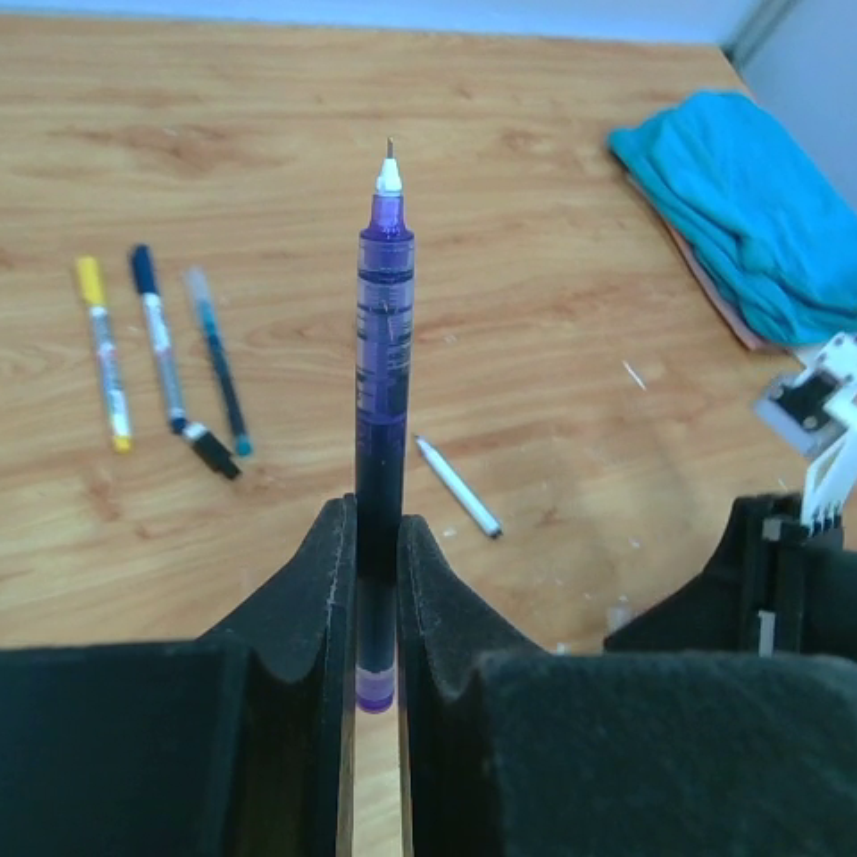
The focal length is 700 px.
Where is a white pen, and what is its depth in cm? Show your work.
Position in the image: (445, 472)
Endpoints: (415, 435), (499, 536)
Span in the image = √((499 − 415)² + (536 − 435)²) = 131 px
Physical span ≈ 8.5 cm
Depth = focal length × physical span / span in the image = 700 × 8.5 / 131 = 45.4 cm
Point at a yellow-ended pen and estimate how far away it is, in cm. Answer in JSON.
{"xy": [91, 286], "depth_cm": 44.6}
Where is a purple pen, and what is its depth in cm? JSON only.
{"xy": [384, 299], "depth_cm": 11.5}
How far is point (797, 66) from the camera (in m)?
0.824
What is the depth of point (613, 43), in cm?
77.8
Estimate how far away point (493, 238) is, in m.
0.581
